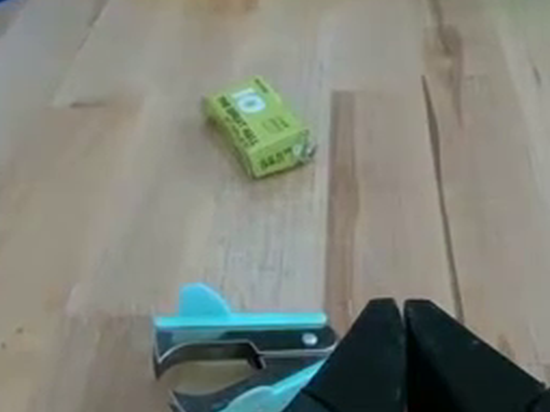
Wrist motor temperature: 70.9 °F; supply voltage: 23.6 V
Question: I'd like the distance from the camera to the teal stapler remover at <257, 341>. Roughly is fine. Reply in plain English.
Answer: Close to 207 millimeters.

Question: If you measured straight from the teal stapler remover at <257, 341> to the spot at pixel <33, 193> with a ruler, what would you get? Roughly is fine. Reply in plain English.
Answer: Roughly 132 millimeters.

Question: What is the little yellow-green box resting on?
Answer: The wooden surface

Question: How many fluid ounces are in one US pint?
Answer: There are 16 US fluid ounces in one US pint.

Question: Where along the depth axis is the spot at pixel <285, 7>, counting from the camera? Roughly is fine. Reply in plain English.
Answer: Somewhere near 401 millimeters.

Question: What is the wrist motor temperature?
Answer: The wrist motor temperature is 70.9 °F.

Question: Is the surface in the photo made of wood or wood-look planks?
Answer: Yes, the surface has a wood-plank look.

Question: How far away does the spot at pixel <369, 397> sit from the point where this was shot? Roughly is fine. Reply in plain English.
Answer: Roughly 73 millimeters from the viewpoint.

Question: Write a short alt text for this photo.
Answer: Small box and staple remover on a wooden surface

